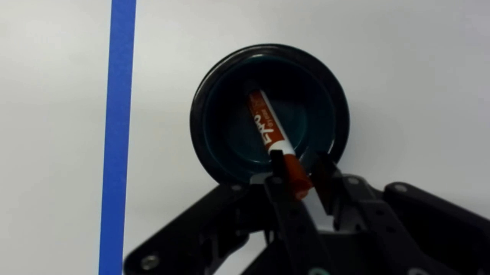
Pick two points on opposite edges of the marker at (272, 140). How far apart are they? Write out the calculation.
Physical size ≈ 1.7 cm
Edge pixels: (264, 145), (286, 134)
Size in pixels = √((286 − 264)² + (145 − 134)²) = 25 px
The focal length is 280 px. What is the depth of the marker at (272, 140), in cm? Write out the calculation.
Depth = focal length × physical size / size in pixels = 280 × 1.7 / 25 = 19.0 cm
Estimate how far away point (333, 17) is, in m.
0.260
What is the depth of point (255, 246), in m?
0.279
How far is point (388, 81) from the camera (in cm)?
26.3
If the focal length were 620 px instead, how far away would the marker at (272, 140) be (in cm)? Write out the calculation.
Depth = focal length × physical size / size in pixels = 620 × 1.7 / 25 = 42.2 cm
